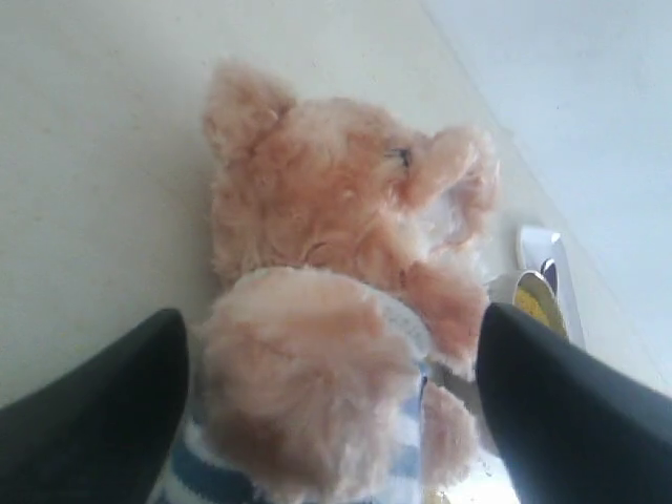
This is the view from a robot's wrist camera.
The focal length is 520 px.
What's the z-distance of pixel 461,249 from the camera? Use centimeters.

24.2 centimeters

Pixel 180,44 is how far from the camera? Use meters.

0.251 meters

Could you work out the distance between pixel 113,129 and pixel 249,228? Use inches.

2.8 inches

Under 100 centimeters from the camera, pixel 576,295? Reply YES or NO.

YES

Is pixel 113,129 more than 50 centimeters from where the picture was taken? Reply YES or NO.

NO

